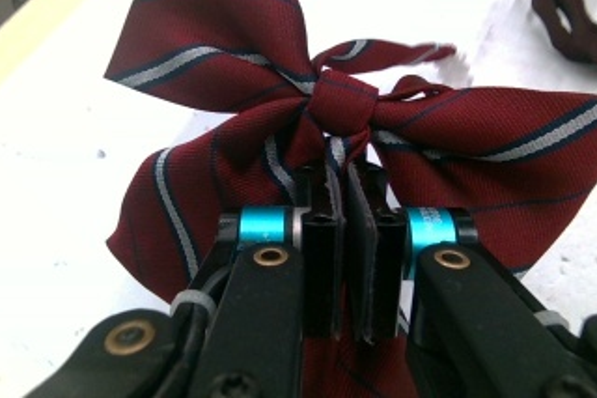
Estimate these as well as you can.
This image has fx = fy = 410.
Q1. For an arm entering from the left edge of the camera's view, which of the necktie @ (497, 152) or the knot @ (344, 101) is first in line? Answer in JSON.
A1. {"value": "the knot"}

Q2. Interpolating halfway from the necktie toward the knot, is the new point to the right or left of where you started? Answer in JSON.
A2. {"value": "left"}

